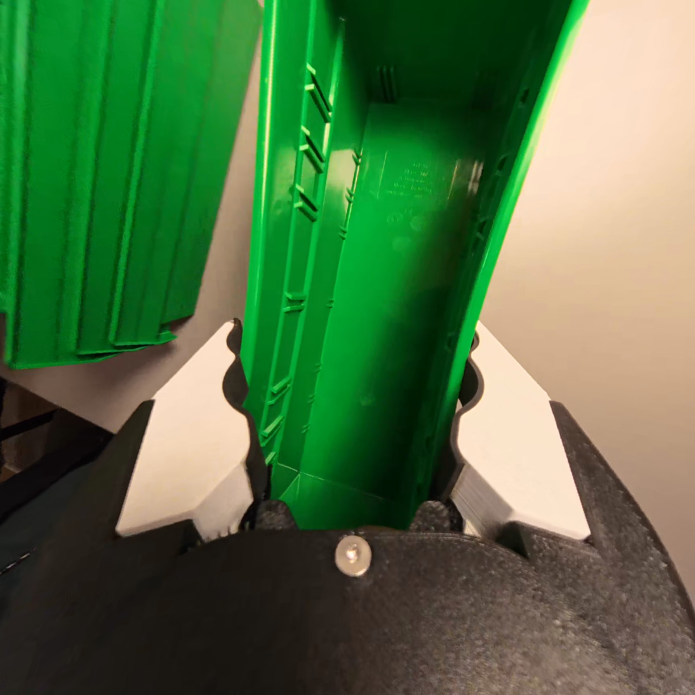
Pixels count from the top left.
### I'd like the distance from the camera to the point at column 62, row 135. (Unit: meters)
0.156 m

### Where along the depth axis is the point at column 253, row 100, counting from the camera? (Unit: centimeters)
26.4 cm

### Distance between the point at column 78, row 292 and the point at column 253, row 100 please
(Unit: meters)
0.208 m

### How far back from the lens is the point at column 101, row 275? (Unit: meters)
0.206 m

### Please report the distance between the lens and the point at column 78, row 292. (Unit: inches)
7.6 in

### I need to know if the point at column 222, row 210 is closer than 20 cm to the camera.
no

